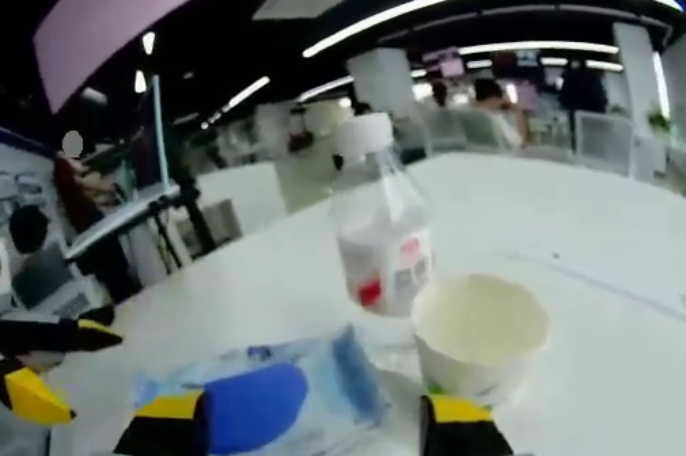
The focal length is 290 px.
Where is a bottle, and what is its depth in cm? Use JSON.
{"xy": [379, 206], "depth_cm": 14.6}
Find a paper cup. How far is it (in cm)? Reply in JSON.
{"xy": [481, 326], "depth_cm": 12.5}
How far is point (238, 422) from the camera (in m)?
0.183
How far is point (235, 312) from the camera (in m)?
0.338
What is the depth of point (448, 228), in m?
0.382
